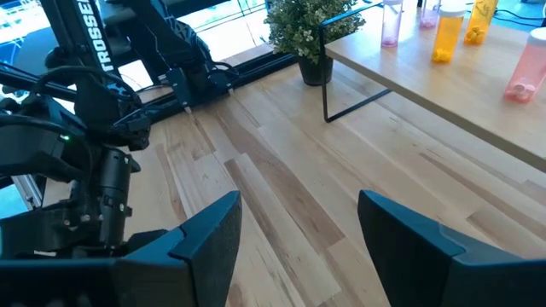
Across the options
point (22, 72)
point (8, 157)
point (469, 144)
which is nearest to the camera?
point (8, 157)

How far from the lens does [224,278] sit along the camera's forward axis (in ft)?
0.270

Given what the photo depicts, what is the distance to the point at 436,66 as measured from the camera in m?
0.330

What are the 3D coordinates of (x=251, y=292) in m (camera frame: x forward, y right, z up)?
(0.325, -0.033, -0.162)

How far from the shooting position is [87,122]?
28.5 centimetres

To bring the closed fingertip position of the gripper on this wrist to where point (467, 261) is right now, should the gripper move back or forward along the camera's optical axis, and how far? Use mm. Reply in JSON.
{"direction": "back", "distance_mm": 53}

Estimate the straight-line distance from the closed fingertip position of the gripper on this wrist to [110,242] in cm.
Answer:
23.6

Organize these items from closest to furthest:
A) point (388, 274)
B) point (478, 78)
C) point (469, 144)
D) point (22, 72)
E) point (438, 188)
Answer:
point (388, 274)
point (478, 78)
point (438, 188)
point (469, 144)
point (22, 72)

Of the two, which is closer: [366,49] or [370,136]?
[366,49]

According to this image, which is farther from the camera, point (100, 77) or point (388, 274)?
point (100, 77)

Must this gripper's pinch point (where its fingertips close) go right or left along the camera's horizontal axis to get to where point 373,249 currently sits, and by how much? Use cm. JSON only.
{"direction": "right", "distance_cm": 2.1}

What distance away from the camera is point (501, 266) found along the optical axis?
0.153ft

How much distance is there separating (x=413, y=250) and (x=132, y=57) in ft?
3.301

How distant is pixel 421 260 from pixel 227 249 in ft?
0.175

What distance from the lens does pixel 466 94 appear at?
286 mm

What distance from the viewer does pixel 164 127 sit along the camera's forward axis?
0.601 metres

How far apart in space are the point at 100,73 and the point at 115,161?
0.328 ft

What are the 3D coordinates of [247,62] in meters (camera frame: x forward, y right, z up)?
(0.714, -0.080, 0.237)

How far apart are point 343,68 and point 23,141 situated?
0.589 metres

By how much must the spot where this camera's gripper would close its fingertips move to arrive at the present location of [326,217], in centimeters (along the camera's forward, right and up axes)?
(27.0, 5.4, -6.8)

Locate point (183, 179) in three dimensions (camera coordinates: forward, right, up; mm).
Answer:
(478, -164, -43)

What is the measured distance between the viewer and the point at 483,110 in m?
0.265

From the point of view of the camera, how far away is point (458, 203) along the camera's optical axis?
36.1cm

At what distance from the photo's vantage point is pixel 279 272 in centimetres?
33.6

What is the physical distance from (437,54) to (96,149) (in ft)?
1.287

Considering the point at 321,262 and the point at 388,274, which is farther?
the point at 321,262

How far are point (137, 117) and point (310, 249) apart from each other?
0.874 feet
